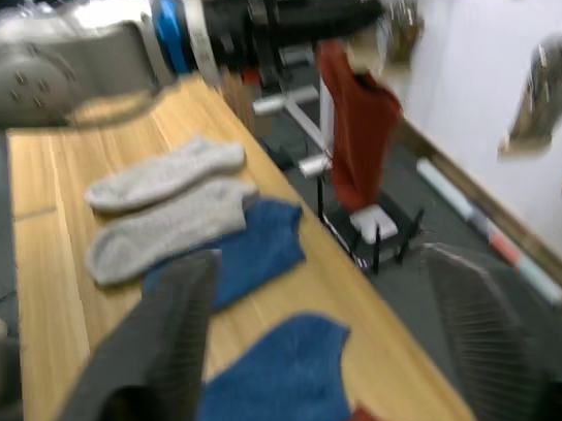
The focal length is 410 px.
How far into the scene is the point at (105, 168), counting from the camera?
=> 52.3 centimeters.
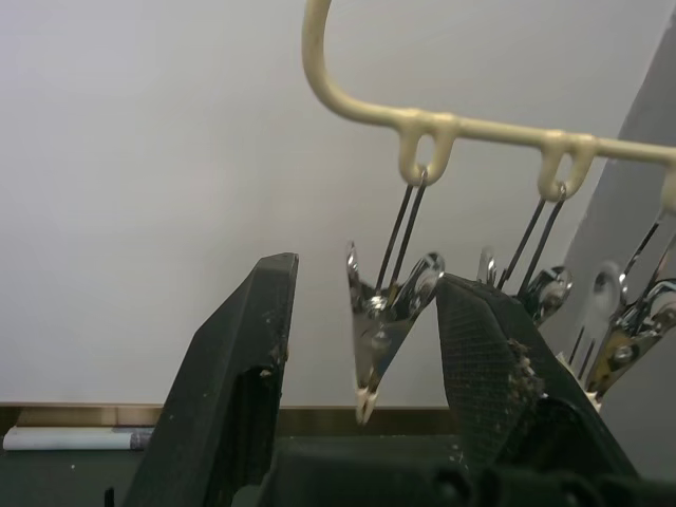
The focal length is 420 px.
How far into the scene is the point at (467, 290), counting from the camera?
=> 9.1 centimeters.
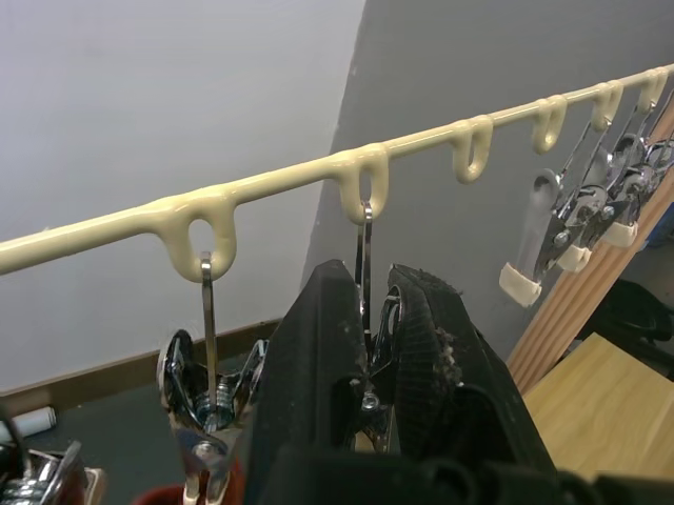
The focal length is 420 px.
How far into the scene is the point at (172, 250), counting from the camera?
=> 9.7 centimeters.
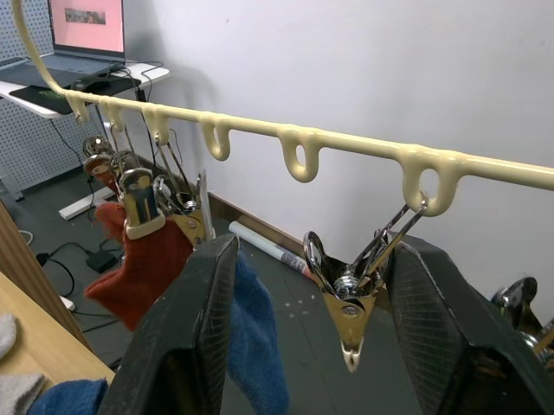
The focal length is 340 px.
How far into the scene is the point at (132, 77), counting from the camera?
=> 100.1 centimeters.
